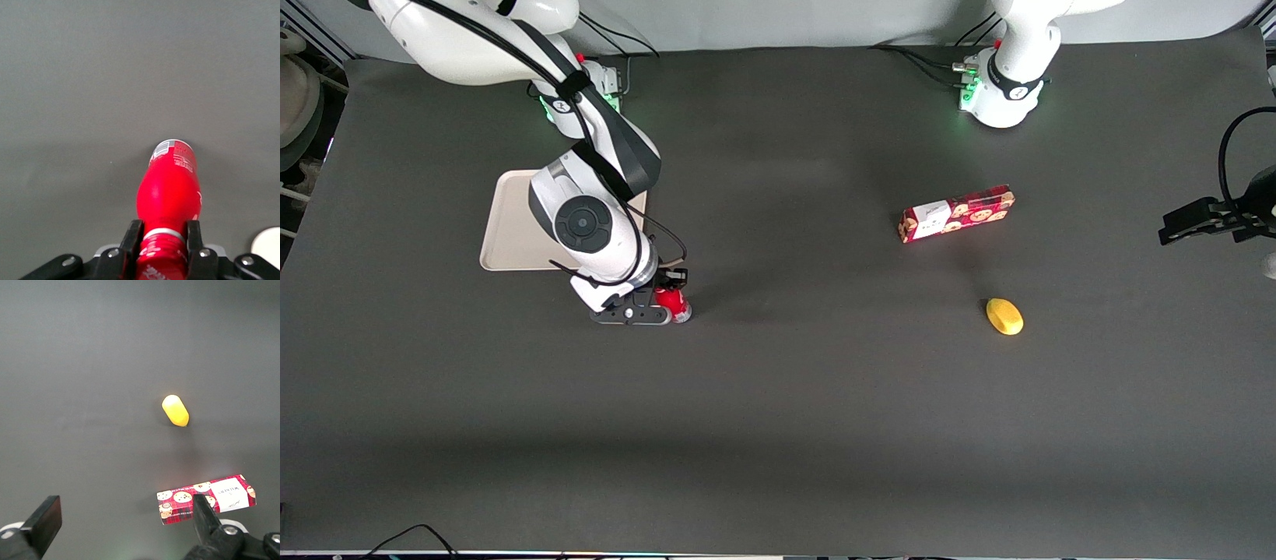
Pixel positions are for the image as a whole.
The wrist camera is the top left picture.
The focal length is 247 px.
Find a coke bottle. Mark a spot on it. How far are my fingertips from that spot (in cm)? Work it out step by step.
Where the fingertips would meet: at (162, 233), depth ≈ 15.5 cm
Coke bottle: at (165, 199), depth ≈ 16.1 cm
Forward = object depth - fingertip depth = 16.1 - 15.5 = 0.6 cm
Right of the fingertips ≈ 0.2 cm
Down from the fingertips ≈ -2.0 cm
Straight-line distance = sqrt(forward^2 + right^2 + down^2) = sqrt(0.6^2 + 0.2^2 + (-2.0)^2) = 2.1 cm
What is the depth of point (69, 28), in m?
0.249
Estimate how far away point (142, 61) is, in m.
0.259
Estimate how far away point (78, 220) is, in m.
0.305
